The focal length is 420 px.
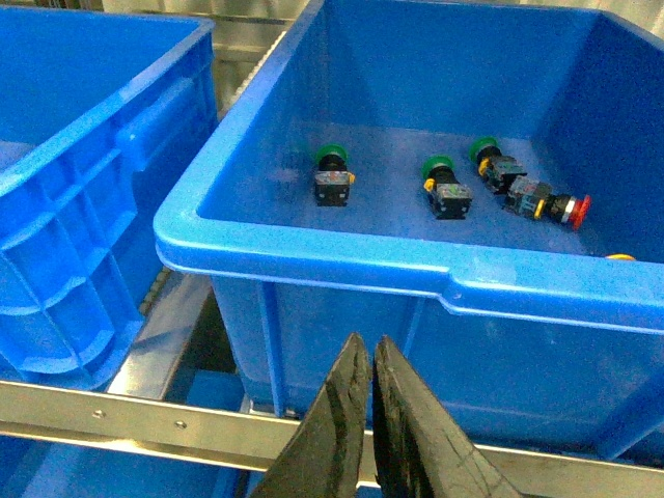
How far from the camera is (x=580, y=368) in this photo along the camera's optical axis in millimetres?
199

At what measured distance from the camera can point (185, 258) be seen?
16.0 cm

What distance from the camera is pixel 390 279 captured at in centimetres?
15.5

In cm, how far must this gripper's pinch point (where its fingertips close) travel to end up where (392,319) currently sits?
8.8

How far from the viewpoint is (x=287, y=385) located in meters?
0.256

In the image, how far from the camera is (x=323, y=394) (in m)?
0.074

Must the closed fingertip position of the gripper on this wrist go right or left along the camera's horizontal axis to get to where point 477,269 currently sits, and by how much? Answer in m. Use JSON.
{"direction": "right", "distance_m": 0.044}

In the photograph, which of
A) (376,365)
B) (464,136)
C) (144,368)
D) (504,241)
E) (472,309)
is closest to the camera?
(376,365)

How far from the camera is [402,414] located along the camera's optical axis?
0.075 meters

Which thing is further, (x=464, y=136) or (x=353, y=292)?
(x=464, y=136)

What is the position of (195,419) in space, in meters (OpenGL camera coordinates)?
(-0.088, -0.106, -0.266)

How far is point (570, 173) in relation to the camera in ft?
1.666

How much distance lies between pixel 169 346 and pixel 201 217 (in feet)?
0.545

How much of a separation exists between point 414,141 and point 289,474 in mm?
584

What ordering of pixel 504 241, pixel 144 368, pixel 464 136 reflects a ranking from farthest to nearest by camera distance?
pixel 464 136, pixel 504 241, pixel 144 368

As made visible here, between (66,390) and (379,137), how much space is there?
1.607ft

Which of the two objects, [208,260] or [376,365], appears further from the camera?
[208,260]

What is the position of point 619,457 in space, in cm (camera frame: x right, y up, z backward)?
(17.7, -12.4, -25.3)

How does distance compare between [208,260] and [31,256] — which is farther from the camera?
[31,256]

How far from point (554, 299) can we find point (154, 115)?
284 mm

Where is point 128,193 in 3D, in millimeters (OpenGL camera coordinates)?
(-144, 44, -291)

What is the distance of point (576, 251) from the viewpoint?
42.1 cm

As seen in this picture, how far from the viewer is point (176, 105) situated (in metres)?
0.336

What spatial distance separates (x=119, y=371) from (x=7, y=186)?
152mm

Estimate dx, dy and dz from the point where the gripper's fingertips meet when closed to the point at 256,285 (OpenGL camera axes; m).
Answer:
(-0.041, 0.008, -0.073)

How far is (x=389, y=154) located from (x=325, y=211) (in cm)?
16.1

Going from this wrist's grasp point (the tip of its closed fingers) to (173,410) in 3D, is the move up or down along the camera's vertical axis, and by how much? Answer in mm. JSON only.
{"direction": "down", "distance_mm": 77}
